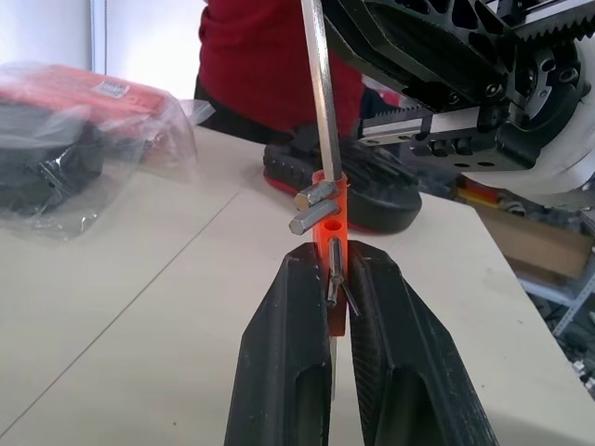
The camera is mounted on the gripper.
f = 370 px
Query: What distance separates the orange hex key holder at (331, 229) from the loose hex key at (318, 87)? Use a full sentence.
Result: The direct distance between the orange hex key holder at (331, 229) and the loose hex key at (318, 87) works out to 36 mm.
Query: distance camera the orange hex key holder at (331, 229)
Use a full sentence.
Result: Measured from the camera, the orange hex key holder at (331, 229) is 93 mm away.
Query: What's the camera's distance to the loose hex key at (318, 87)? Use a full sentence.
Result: The camera is separated from the loose hex key at (318, 87) by 91 mm.
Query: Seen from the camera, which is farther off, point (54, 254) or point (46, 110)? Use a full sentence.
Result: Ranking point (54, 254) and point (46, 110) by depth, the farther comes out as point (46, 110).
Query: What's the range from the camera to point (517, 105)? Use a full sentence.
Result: Point (517, 105) sits 118 mm from the camera.
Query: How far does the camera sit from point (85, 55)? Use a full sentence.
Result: Point (85, 55) has a depth from the camera of 913 mm.
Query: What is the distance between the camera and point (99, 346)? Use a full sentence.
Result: From the viewpoint of this photo, point (99, 346) is 240 mm away.
